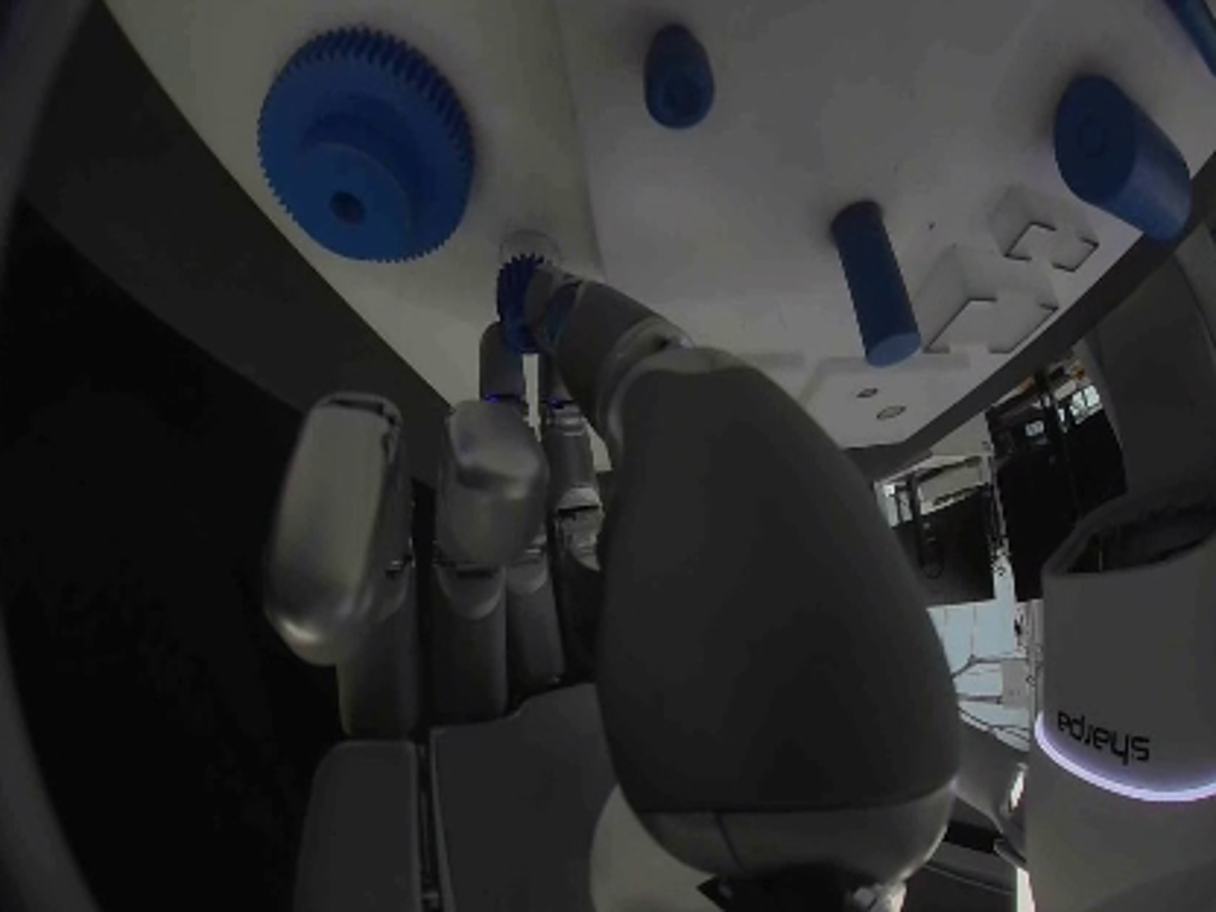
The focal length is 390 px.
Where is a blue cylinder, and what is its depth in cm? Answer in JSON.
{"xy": [890, 334], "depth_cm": 8.9}
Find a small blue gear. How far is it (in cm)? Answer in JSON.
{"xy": [363, 141], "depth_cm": 6.7}
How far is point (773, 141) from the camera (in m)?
0.083
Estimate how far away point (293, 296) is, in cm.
13.3
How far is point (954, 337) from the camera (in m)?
0.147
